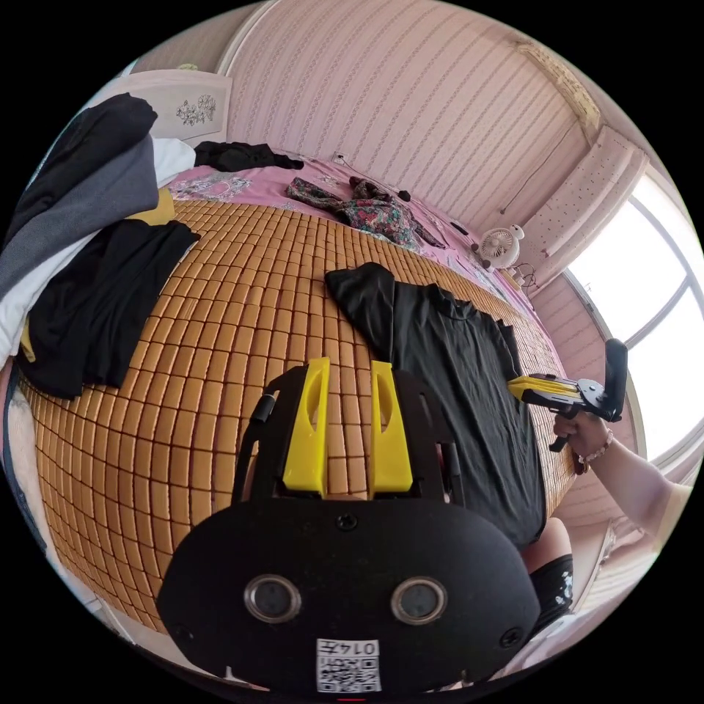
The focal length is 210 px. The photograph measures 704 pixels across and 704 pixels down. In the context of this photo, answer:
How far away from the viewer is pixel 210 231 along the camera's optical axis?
313 mm

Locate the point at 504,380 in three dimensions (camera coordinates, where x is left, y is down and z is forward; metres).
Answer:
(-0.383, 0.057, 0.447)

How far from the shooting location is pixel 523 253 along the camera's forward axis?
4.287 feet

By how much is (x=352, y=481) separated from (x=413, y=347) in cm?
23.8

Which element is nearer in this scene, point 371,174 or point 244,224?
point 244,224

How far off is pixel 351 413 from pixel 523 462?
0.428 meters

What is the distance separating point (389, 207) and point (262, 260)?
1.462ft

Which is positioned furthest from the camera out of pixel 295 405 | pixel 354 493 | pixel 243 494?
pixel 354 493

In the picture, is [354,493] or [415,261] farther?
[415,261]

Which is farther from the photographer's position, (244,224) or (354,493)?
(244,224)

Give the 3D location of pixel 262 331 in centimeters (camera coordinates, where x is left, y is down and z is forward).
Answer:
(12.3, -3.6, 25.6)

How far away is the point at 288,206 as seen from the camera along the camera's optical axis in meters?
0.460

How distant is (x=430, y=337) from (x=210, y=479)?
0.408 metres

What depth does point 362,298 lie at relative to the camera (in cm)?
33.5

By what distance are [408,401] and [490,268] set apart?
118.9cm

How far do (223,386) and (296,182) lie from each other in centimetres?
70.0

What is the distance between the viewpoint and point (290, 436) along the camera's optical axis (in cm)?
7.4

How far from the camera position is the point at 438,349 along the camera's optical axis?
38.4 centimetres

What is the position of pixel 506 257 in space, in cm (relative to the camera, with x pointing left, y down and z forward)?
(-78.5, -52.9, 82.2)

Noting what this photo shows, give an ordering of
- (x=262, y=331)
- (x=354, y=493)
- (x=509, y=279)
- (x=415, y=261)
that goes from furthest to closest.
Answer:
(x=509, y=279)
(x=415, y=261)
(x=262, y=331)
(x=354, y=493)

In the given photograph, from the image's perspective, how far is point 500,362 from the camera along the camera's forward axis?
47.9 centimetres

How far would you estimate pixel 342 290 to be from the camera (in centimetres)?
33.0

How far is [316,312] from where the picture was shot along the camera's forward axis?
30.5 centimetres
